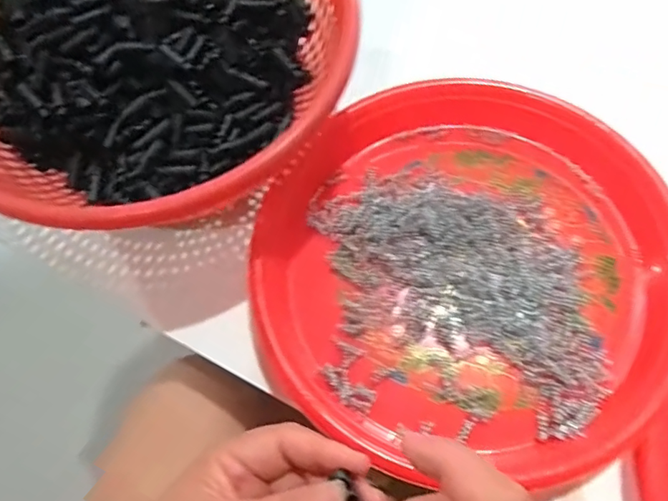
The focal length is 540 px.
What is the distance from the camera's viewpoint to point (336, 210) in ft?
1.164

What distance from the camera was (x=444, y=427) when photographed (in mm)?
297

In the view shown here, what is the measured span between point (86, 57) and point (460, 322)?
282mm

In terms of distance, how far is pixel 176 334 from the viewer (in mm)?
344

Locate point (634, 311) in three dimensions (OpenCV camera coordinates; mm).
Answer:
(183, 38, 320)

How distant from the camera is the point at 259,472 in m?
0.239

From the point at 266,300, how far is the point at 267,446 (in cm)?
9.9

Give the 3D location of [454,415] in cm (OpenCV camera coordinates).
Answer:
(6.8, 9.4, 29.8)

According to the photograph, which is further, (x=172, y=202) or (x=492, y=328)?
(x=492, y=328)

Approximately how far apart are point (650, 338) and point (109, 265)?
1.115 feet

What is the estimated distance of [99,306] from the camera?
38.0cm

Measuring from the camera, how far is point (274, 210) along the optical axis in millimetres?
342

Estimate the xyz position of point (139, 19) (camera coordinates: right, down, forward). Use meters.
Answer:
(-0.129, -0.153, 0.365)

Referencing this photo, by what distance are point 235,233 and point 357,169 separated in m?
0.093

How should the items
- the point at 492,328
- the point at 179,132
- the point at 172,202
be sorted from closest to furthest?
1. the point at 172,202
2. the point at 492,328
3. the point at 179,132

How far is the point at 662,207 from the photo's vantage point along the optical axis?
1.054ft

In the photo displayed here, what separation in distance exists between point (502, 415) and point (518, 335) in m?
0.047

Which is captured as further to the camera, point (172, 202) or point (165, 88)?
point (165, 88)

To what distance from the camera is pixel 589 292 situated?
324 mm

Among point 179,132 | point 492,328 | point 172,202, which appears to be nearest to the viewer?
point 172,202

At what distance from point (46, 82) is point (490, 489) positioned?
344 mm

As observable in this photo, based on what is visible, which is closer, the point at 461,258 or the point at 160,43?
the point at 461,258

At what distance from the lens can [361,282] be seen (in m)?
0.333
